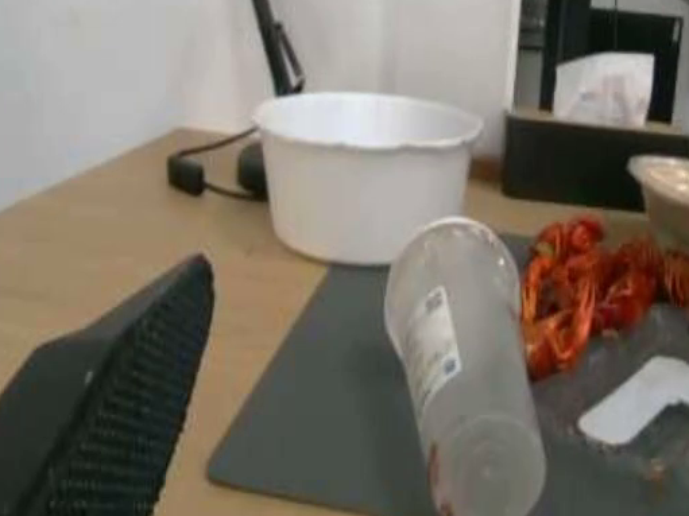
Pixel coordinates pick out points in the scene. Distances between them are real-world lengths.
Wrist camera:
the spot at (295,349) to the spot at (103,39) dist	0.667 metres
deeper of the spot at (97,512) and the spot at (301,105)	The spot at (301,105)
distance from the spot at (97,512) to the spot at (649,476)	0.313 metres
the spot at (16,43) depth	1.012 metres
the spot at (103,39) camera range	0.977 metres
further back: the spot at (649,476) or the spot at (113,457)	The spot at (649,476)
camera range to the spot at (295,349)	0.458 metres
